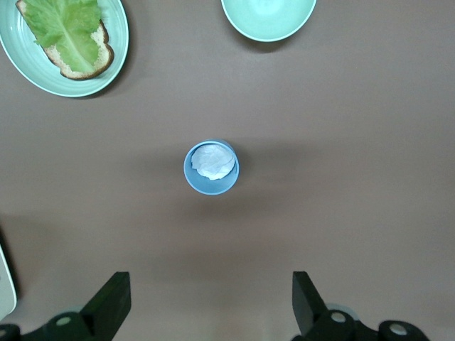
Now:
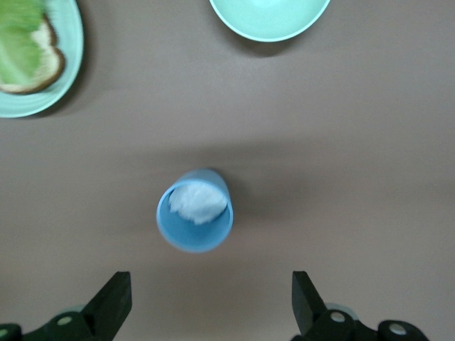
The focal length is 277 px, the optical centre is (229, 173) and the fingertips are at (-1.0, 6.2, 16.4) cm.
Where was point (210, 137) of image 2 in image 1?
[222, 115]
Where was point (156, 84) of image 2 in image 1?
[181, 72]
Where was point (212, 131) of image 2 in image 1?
[224, 110]
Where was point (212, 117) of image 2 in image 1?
[224, 99]
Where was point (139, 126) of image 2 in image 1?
[167, 105]
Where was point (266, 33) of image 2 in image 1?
[266, 35]
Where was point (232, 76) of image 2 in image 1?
[239, 67]
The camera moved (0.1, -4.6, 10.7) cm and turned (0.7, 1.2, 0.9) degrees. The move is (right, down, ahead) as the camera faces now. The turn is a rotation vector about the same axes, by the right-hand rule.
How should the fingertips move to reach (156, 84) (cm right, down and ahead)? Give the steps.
Same point in image 1: (181, 72)
Lens distortion: small
Corrected for the turn = (181, 72) rotated by (-0.7, -1.2, -0.9) degrees = (174, 76)
Shift in x = 174 - 156 = 18 px
Pixels from centre = 174 - 229 = -55 px
Depth = (focal length × move right - pixels from centre × move ahead) / shift = (277 × 0.1 - (-55) × 10.7) / 18 = (27.7 - (-588.5)) / 18 = 616.2 / 18 = 34.2 cm
Right of the camera = (x - centre x) × depth / focal length = (156 - 229) × 34.2 / 277 = -9.0 cm
Down from the camera = (y - centre y) × depth / focal length = (84 - 173) × 34.2 / 277 = -11.0 cm
From the fingertips = (right, down, depth) - fingertips = (-9.0, -11.0, 34.2) - (-1.0, 6.2, 16.4) = (-8.0, -17.2, 17.8) cm
Between the fingers? no
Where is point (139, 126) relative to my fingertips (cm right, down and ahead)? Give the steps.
Same point in image 1: (167, 105)
Lens distortion: small
Corrected for the turn = (167, 105) rotated by (-0.7, -1.2, -0.9) degrees = (160, 109)
Shift in x = 160 - 139 = 21 px
Pixels from centre = 160 - 229 = -69 px
Depth = (focal length × move right - pixels from centre × move ahead) / shift = (277 × 0.1 - (-69) × 10.7) / 21 = (27.7 - (-738.3)) / 21 = 766 / 21 = 36.5 cm
Right of the camera ≈ -12.0 cm
Down from the camera ≈ -6.3 cm
From the fingertips = (right, down, depth) - fingertips = (-12.0, -6.3, 36.5) - (-1.0, 6.2, 16.4) = (-11.0, -12.5, 20.1) cm
Between the fingers? no
